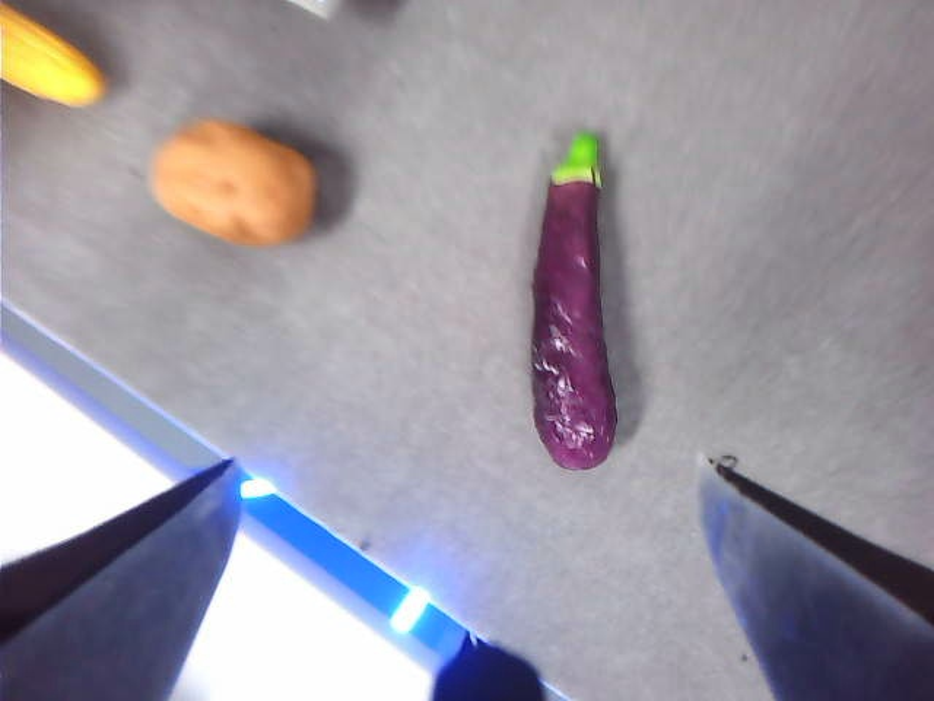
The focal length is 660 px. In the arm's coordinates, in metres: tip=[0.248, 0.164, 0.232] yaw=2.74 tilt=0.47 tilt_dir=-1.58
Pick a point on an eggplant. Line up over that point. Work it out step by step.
Eggplant: at (572, 386)
Spot straight below the gripper: (549, 427)
Error right in the image ≈ 0.011 m
Error up in the image ≈ 0.021 m
Image right, in the arm's axes = (cos(yaw), sin(yaw)) = (cos(2.74), sin(2.74)) = (-0.920, 0.391)
Image up, in the arm's axes = (-sin(yaw), cos(yaw)) = (-0.391, -0.920)
Move = error right × image right + error up × image up = 0.011 × (-0.920, 0.391) + 0.021 × (-0.391, -0.920) = (-0.018, -0.015) m
New position = tip + move = (0.248, 0.164) + (-0.018, -0.015) = (0.230, 0.149) m
Distance to move = √((-0.018)² + (-0.015)²) = 0.023 m
Lined up to begin with (within 0.02 m)? 0.023 ≥ 0.02, so no
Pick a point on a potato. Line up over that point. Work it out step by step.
Potato: at (244, 189)
Spot straight below the gripper: (549, 427)
Error right in the image ≈ -0.153 m
Error up in the image ≈ 0.117 m
Image right, in the arm's axes = (cos(yaw), sin(yaw)) = (cos(2.74), sin(2.74)) = (-0.920, 0.391)
Image up, in the arm's axes = (-sin(yaw), cos(yaw)) = (-0.391, -0.920)
Move = error right × image right + error up × image up = -0.153 × (-0.920, 0.391) + 0.117 × (-0.391, -0.920) = (0.095, -0.167) m
New position = tip + move = (0.248, 0.164) + (0.095, -0.167) = (0.343, -0.003) m
Distance to move = √(0.095² + (-0.167)²) = 0.192 m
Lined up to begin with (within 0.02 m)? 0.192 ≥ 0.02, so no
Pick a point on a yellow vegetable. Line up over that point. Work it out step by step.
Yellow vegetable: at (44, 64)
Spot straight below the gripper: (549, 427)
Error right in the image ≈ -0.296 m
Error up in the image ≈ 0.203 m
Image right, in the arm's axes = (cos(yaw), sin(yaw)) = (cos(2.74), sin(2.74)) = (-0.920, 0.391)
Image up, in the arm's axes = (-sin(yaw), cos(yaw)) = (-0.391, -0.920)
Move = error right × image right + error up × image up = -0.296 × (-0.920, 0.391) + 0.203 × (-0.391, -0.920) = (0.193, -0.302) m
New position = tip + move = (0.248, 0.164) + (0.193, -0.302) = (0.441, -0.138) m
Distance to move = √(0.193² + (-0.302)²) = 0.358 m
Lined up to begin with (within 0.02 m)? 0.358 ≥ 0.02, so no
